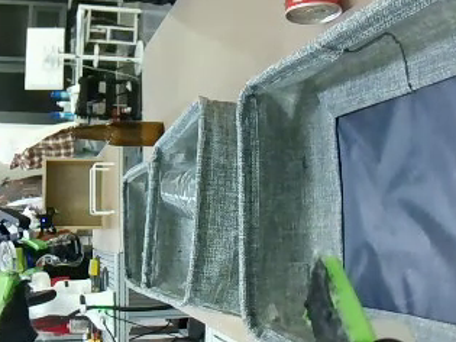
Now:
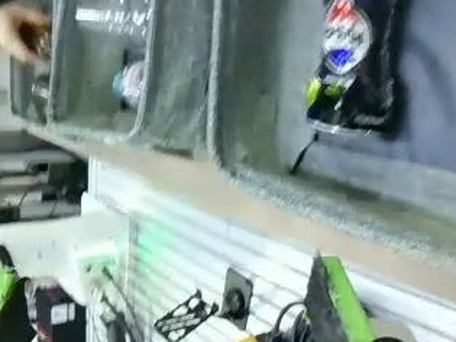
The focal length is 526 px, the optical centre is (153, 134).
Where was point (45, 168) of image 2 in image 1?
[184, 325]
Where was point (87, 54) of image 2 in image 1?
[178, 227]
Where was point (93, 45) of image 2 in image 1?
[182, 219]
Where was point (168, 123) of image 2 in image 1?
[217, 291]
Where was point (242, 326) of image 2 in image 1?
out of view
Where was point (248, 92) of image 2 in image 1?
[279, 260]
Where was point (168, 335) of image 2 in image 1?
out of view
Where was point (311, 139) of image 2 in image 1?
hidden
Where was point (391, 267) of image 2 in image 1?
out of view
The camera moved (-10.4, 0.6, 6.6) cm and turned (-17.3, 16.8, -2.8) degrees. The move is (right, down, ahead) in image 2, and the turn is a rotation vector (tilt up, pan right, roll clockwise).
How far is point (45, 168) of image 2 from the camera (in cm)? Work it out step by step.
Same point in image 1: (184, 325)
Lens distortion: too large to triangulate
Estimated depth ≈ 242.9 cm
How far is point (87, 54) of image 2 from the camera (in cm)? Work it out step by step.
Same point in image 1: (178, 227)
Lens distortion: small
Without the rotation = (178, 227) rotated by (17.3, -16.8, 2.8) degrees = (20, 63)
Disparity in x = 20 − 87 = -67 px
Pixels from centre = 20 − 153 = -133 px
Depth = (focal length × move right − pixels from centre × move ahead) / disparity = (526 × (-10.4) − (-133) × 6.6) / (-67) = (-5470.4 − (-877.8)) / (-67) = -4592.6 / (-67) = 68.5 cm
